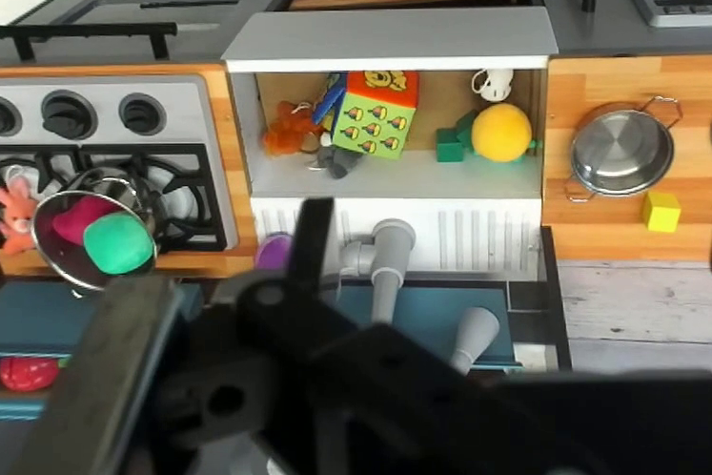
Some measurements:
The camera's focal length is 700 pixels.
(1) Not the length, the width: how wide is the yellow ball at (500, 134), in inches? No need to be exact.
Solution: 3
